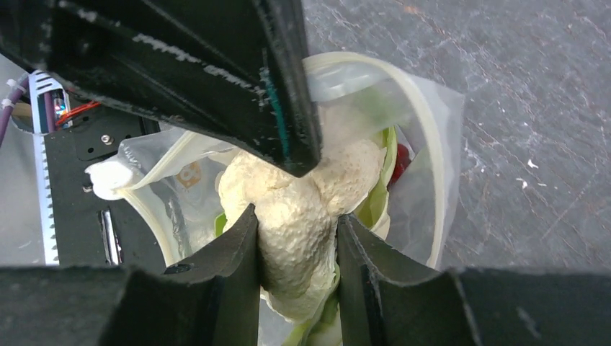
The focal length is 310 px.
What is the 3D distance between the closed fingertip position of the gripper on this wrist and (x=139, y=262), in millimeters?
219

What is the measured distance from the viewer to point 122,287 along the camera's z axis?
0.115 ft

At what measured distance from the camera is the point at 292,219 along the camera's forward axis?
115mm

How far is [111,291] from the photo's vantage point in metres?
0.034

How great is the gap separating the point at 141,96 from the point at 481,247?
308 mm

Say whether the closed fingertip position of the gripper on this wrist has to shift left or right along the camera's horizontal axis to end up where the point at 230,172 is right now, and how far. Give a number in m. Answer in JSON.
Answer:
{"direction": "left", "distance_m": 0.031}

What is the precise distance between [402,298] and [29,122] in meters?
0.445

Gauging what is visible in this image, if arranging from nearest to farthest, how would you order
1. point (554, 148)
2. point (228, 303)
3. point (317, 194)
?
1. point (228, 303)
2. point (317, 194)
3. point (554, 148)

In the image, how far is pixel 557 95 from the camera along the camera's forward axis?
0.341m

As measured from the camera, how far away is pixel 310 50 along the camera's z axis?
369 mm

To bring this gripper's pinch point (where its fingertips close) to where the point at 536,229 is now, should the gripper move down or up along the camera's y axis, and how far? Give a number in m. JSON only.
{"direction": "down", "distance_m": 0.036}

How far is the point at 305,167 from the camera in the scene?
0.108 meters

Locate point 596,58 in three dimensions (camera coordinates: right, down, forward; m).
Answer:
(0.336, -0.133, 0.356)

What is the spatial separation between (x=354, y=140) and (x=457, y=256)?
0.708ft

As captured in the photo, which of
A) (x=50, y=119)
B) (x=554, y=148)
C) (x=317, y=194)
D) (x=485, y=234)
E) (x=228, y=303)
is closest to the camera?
(x=228, y=303)

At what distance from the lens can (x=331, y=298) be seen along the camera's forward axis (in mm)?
129

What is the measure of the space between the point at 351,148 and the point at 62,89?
38.7 cm

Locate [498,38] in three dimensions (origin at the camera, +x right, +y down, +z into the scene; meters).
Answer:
(0.232, -0.162, 0.368)

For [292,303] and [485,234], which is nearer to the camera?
[292,303]

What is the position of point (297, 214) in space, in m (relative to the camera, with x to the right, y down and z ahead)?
(-0.002, 0.015, 0.116)

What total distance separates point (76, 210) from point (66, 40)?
30.0cm

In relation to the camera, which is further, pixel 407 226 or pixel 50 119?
pixel 50 119

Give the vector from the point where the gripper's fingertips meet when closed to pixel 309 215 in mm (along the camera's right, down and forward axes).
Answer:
(4, -1, -32)

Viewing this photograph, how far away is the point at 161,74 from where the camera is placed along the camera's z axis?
86 mm

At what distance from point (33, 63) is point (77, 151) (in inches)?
12.07

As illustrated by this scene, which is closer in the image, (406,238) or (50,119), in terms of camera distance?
(406,238)

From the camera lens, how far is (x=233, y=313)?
76 mm
